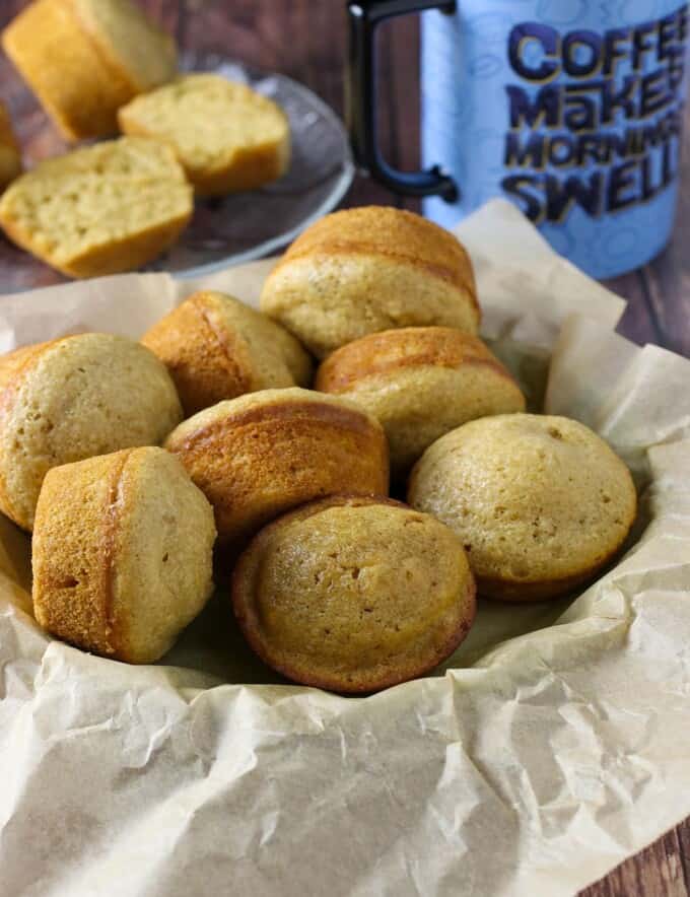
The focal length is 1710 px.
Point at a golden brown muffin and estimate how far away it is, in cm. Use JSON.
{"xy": [354, 594], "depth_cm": 48.4}
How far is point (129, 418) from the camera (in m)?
0.53
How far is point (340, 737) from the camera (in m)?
0.46
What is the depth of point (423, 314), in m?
0.57
